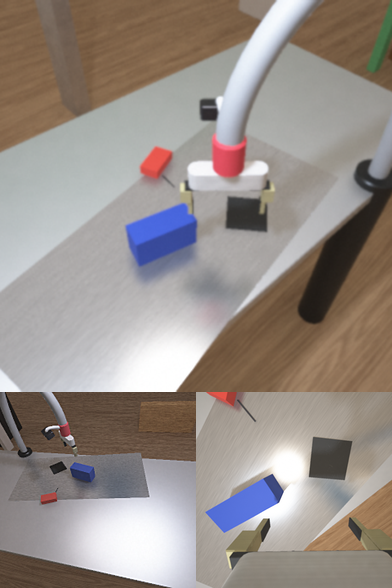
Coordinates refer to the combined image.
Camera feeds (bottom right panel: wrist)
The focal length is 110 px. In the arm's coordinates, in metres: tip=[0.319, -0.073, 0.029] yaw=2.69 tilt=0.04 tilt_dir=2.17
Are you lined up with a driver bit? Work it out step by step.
Driver bit: pixel (246, 410)
Where the gripper would land: (304, 496)
Offset right in the image ≈ -0.107 m
Offset up in the image ≈ 0.169 m
Image right, in the arm's axes = (cos(yaw), sin(yaw)) = (cos(2.69), sin(2.69)) = (-0.900, 0.436)
Image up, in the arm's axes = (-sin(yaw), cos(yaw)) = (-0.436, -0.900)
Move = offset right × image right + offset up × image up = -0.107 × (-0.900, 0.436) + 0.169 × (-0.436, -0.900) = (0.023, -0.199) m
New position = tip + move = (0.319, -0.073) + (0.023, -0.199) = (0.342, -0.272) m
Length of the move = √(0.023² + (-0.199)²) = 0.200 m
Lined up (within 0.02 m)? 0.200 ≥ 0.02, so no
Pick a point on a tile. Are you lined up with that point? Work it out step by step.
Tile: pixel (329, 458)
Where the gripper would land: (304, 496)
Offset right in the image ≈ 0.052 m
Offset up in the image ≈ 0.084 m
Image right, in the arm's axes = (cos(yaw), sin(yaw)) = (cos(2.69), sin(2.69)) = (-0.900, 0.436)
Image up, in the arm's axes = (-sin(yaw), cos(yaw)) = (-0.436, -0.900)
Move = offset right × image right + offset up × image up = 0.052 × (-0.900, 0.436) + 0.084 × (-0.436, -0.900) = (-0.083, -0.053) m
New position = tip + move = (0.319, -0.073) + (-0.083, -0.053) = (0.236, -0.126) m
Length of the move = √((-0.083)² + (-0.053)²) = 0.098 m
Lined up (within 0.02 m)? 0.098 ≥ 0.02, so no
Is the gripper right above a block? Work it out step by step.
Block: pixel (246, 503)
Where the gripper would land: (304, 496)
Offset right in the image ≈ -0.100 m
Offset up in the image ≈ 0.012 m, after correcting for the viewing angle (in raw pixels, the point is below the landing spot)
Image right, in the arm's axes = (cos(yaw), sin(yaw)) = (cos(2.69), sin(2.69)) = (-0.900, 0.436)
Image up, in the arm's axes = (-sin(yaw), cos(yaw)) = (-0.436, -0.900)
Move = offset right × image right + offset up × image up = -0.100 × (-0.900, 0.436) + 0.012 × (-0.436, -0.900) = (0.085, -0.054) m
New position = tip + move = (0.319, -0.073) + (0.085, -0.054) = (0.404, -0.127) m
Length of the move = √(0.085² + (-0.054)²) = 0.101 m
Lined up (within 0.02 m)? 0.101 ≥ 0.02, so no
